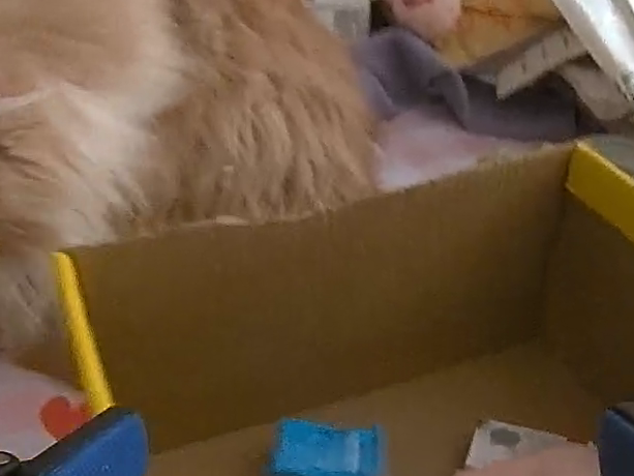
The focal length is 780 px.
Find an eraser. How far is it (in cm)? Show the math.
Pixel: (323, 464)
Opposite edges: (268, 459), (383, 471)
Apparent size = √((383 − 268)² + (471 − 459)²) = 116 px
Actual size ≈ 4.7 cm
Distance from the camera = focal length × actual size / apparent size = 780 × 4.7 / 116 = 31.6 cm
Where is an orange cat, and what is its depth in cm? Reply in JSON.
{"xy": [104, 76], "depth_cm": 34.7}
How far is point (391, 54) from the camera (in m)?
0.640
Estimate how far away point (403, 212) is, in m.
0.321
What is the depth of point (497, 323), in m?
0.384
